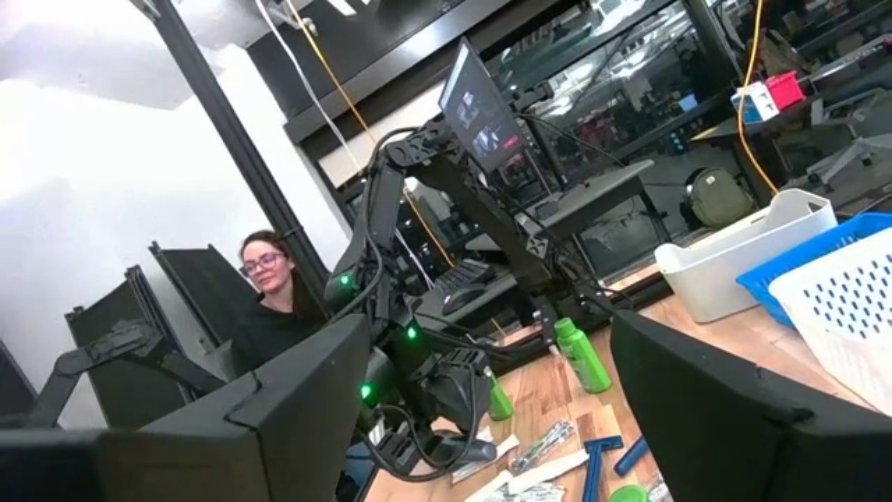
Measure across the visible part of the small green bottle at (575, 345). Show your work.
Actual span ≈ 10.2 cm
Endpoints: (560, 319), (602, 391)
Apparent span = √((602 - 560)² + (391 - 319)²) = 83 px
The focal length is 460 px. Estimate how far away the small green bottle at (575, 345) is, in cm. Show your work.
Depth = focal length · actual span / apparent span = 460 · 10.2 / 83 = 56.5 cm
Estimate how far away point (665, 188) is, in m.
3.60
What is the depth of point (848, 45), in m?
2.39
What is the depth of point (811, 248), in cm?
49.6
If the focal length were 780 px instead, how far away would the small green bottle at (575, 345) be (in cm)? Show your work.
Depth = focal length · actual span / apparent span = 780 · 10.2 / 83 = 95.9 cm
